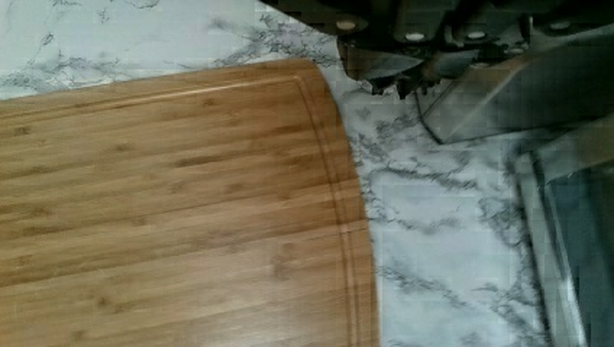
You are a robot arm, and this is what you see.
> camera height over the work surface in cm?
~39.8 cm
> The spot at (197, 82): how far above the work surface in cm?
~1.9 cm
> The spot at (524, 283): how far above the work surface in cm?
~0.0 cm
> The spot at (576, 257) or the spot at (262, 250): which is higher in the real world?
the spot at (576, 257)
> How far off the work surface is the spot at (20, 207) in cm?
~1.9 cm
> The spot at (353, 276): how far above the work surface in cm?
~1.9 cm
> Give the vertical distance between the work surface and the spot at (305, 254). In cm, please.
~1.9 cm
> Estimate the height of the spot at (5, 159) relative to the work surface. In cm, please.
~1.9 cm
